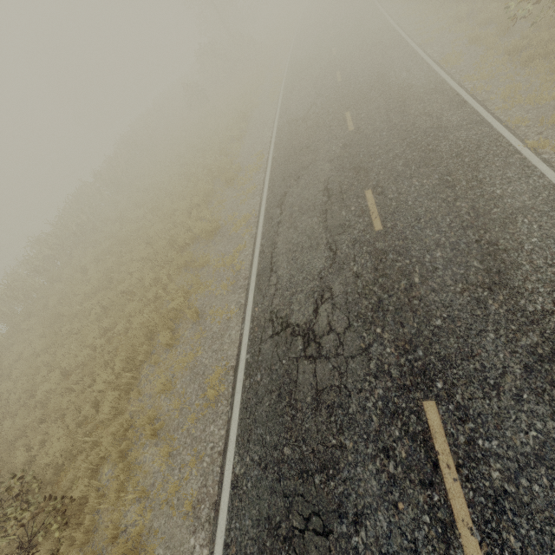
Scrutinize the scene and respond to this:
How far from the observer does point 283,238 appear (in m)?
8.54

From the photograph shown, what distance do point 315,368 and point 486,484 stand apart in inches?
113

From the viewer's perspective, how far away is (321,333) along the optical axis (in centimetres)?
593

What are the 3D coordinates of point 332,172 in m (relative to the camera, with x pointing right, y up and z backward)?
(1.89, 3.61, -9.50)

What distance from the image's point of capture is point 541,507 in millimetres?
3256

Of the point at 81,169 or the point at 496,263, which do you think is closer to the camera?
the point at 496,263

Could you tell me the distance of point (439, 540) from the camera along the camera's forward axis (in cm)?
343

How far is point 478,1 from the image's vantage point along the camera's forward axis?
1352 centimetres

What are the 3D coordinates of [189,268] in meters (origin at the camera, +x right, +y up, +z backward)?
(-3.25, 0.34, -10.23)

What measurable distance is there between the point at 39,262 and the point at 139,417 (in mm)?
13759

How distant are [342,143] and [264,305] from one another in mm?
7124

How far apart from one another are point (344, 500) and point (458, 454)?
174 cm

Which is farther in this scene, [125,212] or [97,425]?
[125,212]

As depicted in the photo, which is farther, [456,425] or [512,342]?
[512,342]

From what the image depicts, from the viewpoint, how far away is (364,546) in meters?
3.69

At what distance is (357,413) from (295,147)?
35.4ft

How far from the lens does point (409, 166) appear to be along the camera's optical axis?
798 centimetres

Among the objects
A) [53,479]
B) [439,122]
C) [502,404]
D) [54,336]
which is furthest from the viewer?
[54,336]

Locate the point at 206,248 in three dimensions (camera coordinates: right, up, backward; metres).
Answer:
(-2.69, 1.10, -10.55)

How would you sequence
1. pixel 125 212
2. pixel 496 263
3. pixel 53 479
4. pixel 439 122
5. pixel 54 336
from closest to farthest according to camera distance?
pixel 496 263
pixel 53 479
pixel 439 122
pixel 54 336
pixel 125 212

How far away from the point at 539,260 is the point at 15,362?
1695cm

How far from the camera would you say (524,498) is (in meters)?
3.35
